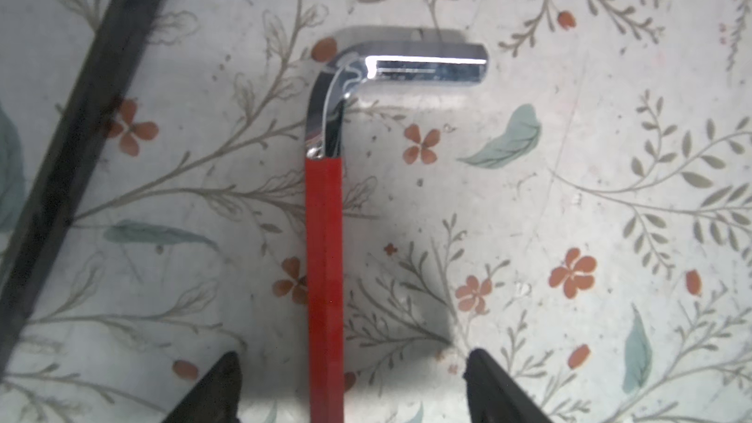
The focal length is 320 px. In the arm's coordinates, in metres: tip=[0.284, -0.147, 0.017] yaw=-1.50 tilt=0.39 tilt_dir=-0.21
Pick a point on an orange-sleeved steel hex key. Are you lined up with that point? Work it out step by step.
Orange-sleeved steel hex key: pixel (376, 61)
Going straight down, the gripper lands at: (348, 354)
Gap right in the picture ≈ 0.007 m
Gap up in the picture ≈ 0.083 m
Picture right, in the arm's axes = (cos(yaw), sin(yaw)) = (cos(-1.50), sin(-1.50)) = (0.071, -0.997)
Picture up, in the arm's axes = (-sin(yaw), cos(yaw)) = (0.997, 0.071)
Move = gap right * picture right + gap up * picture up = 0.007 * (0.071, -0.997) + 0.083 * (0.997, 0.071) = (0.083, -0.001) m
Goal = tip + move = (0.284, -0.147) + (0.083, -0.001) = (0.367, -0.148) m
Length of the move = sqrt(0.083^2 + (-0.001)^2) = 0.083 m
Lined up (within 0.02 m)? 0.083 >= 0.02, so no
